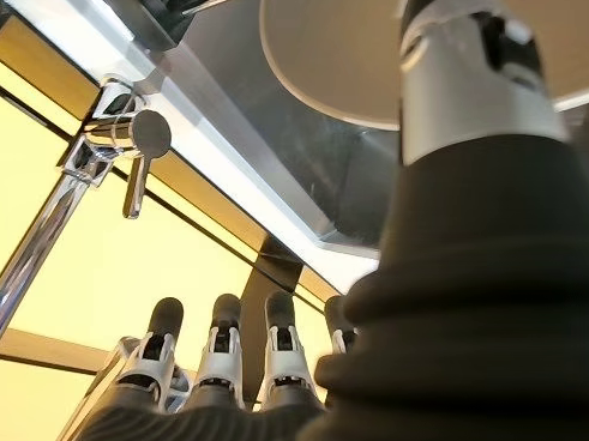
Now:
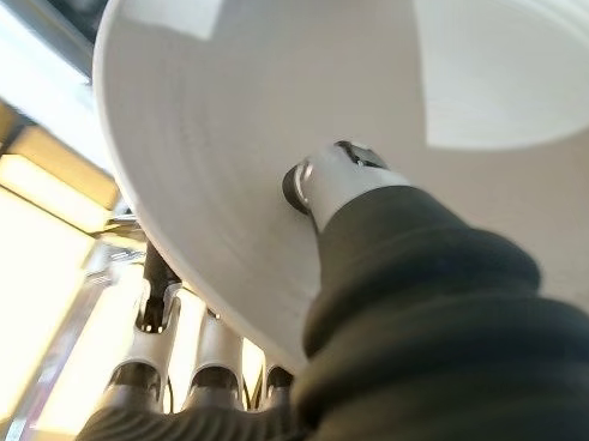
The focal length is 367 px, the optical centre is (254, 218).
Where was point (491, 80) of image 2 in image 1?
out of view
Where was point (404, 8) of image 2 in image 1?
out of view
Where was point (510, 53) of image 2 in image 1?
out of view
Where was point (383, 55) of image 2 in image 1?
out of view
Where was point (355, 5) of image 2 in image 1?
out of view
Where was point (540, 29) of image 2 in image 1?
out of view
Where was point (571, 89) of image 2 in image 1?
out of view
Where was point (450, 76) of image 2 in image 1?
out of view
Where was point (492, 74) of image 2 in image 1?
out of view
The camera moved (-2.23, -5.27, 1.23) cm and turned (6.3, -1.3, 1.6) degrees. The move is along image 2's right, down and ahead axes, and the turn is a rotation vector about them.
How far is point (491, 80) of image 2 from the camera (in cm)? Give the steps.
Match in image 1: out of view, so can't triangulate
Estimated depth ~ 14.5 cm
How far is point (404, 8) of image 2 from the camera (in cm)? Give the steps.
Match in image 1: out of view, so can't triangulate
Estimated depth ~ 15.3 cm
